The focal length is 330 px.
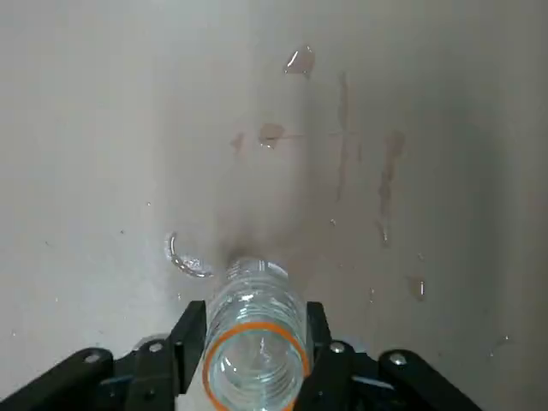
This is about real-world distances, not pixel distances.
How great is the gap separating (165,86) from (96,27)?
60 millimetres

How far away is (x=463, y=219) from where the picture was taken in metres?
0.227

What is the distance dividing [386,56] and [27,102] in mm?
244

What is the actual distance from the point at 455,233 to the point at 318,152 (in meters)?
0.110

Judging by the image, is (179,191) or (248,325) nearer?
(248,325)

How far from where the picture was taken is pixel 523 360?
0.768ft

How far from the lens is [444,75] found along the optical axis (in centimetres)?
22.2

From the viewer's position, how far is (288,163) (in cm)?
22.5

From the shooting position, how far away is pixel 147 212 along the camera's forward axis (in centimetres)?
22.8

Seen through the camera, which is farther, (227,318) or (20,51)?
(20,51)

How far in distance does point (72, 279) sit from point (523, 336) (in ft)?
1.051

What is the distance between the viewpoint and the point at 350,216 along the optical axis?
227 mm

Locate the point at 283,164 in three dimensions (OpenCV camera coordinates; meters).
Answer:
(0.006, -0.031, 0.225)

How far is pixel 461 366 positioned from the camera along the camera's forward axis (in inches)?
9.22

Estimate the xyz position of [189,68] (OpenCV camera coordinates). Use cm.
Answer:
(-5.8, -9.5, 22.2)

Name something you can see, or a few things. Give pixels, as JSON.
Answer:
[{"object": "glass bottle", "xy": [255, 343]}]

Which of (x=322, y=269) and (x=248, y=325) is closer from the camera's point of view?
(x=248, y=325)

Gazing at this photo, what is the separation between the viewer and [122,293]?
0.760 ft
